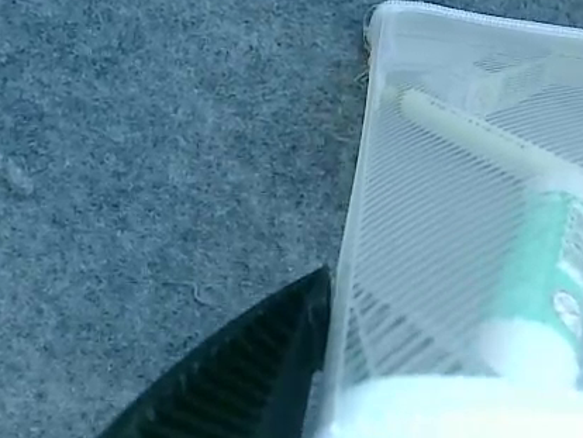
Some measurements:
Is the camera more than 10 centimetres away from the point at 19,38? Format: JSON
Answer:
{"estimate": true}
Check whether the distance from the camera to the point at 283,224 exceeds 20 centimetres. Format: JSON
Answer:
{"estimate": true}
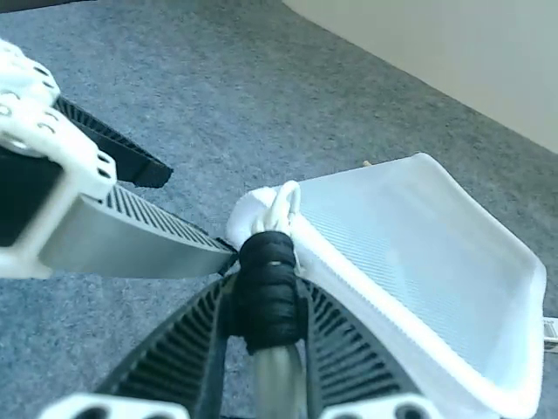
Is the camera more than 20 centimetres away from the point at 112,399? Format: JSON
Answer:
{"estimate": false}
Check whether the distance from the camera to the point at 372,138 exceeds 60 centimetres. Format: JSON
Answer:
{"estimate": false}
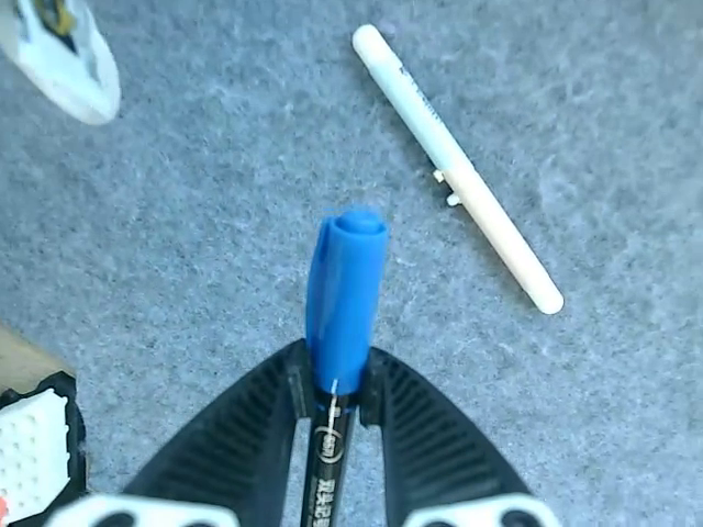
Is the camera more than 5 centimetres away from the blue-capped pen at 345,296? Format: JSON
Answer:
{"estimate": true}
Check whether the distance from the camera to the white pen at 455,169 exceeds 9.8 centimetres. Format: JSON
Answer:
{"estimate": true}
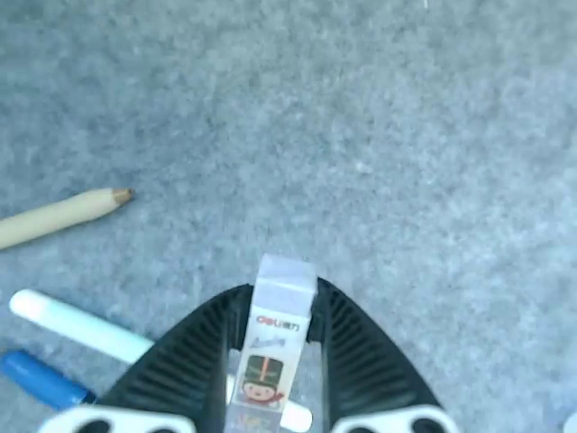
Is the camera more than 6 centimetres away from the point at 369,82? Format: JSON
Answer:
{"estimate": true}
Check whether the distance from the camera to the small white printed eraser at 271,348 exceeds 5 centimetres. Format: JSON
Answer:
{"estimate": true}
